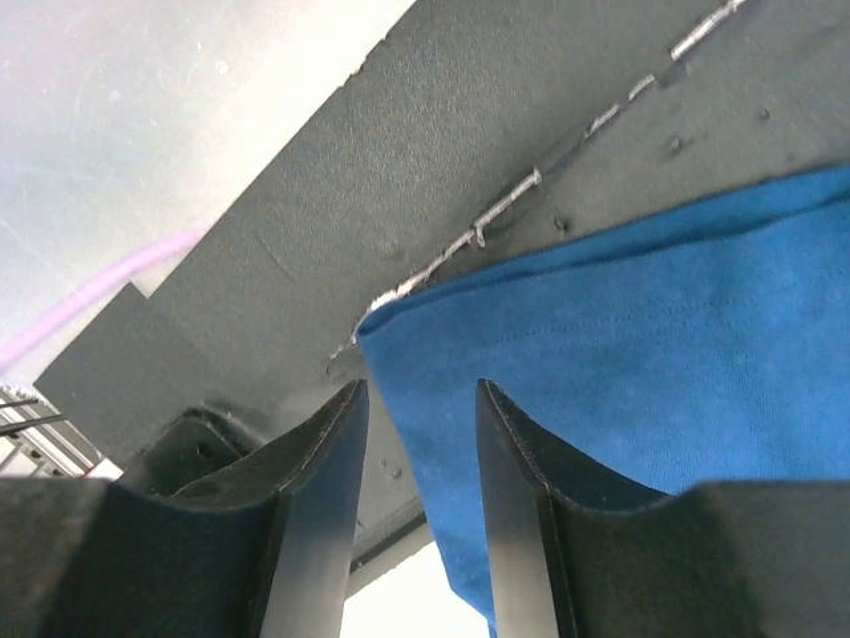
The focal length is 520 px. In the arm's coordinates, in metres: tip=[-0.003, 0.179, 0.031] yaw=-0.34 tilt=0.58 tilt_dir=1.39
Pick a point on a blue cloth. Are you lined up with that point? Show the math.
Blue cloth: at (678, 339)
Going straight down, the gripper lands at: (428, 363)
Error right in the image ≈ 0.077 m
Error up in the image ≈ 0.011 m
Image right, in the arm's axes = (cos(yaw), sin(yaw)) = (cos(-0.34), sin(-0.34)) = (0.943, -0.333)
Image up, in the arm's axes = (-sin(yaw), cos(yaw)) = (0.333, 0.943)
Move = error right * image right + error up * image up = 0.077 * (0.943, -0.333) + 0.011 * (0.333, 0.943) = (0.076, -0.015) m
Target = tip + move = (-0.003, 0.179) + (0.076, -0.015) = (0.073, 0.164) m
Distance to move = sqrt(0.076^2 + (-0.015)^2) = 0.077 m
Lined up (within 0.02 m)? 0.077 >= 0.02, so no
